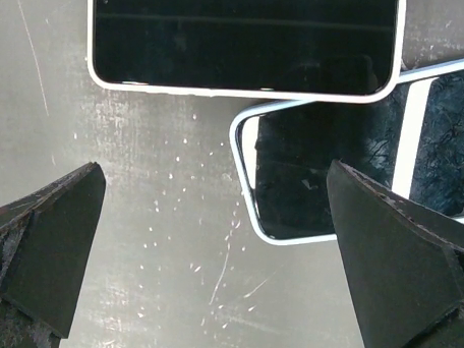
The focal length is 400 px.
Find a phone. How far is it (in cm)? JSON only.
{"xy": [272, 12], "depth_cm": 18.1}
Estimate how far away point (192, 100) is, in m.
0.22
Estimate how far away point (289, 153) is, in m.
0.20
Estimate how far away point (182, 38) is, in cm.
19.3
